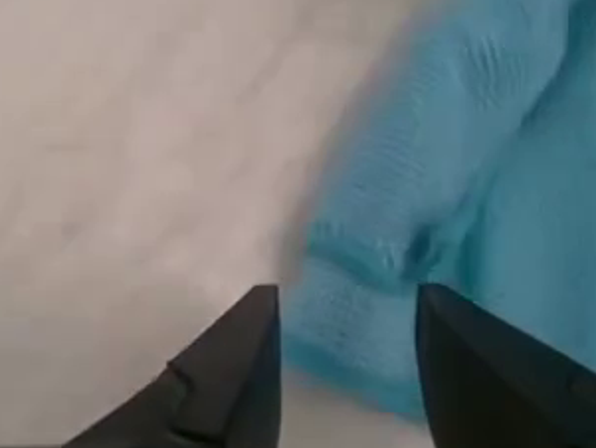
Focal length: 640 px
the surface at (347, 26) depth: 0.167 m
the surface at (387, 272) camera range: 0.149 m
range to the surface at (204, 379): 0.071 m
camera-to-surface at (553, 66) distance: 0.169 m
sensor-to-surface at (101, 20) distance: 0.153 m
the surface at (246, 38) camera distance: 0.160 m
camera depth of the surface at (428, 28): 0.161 m
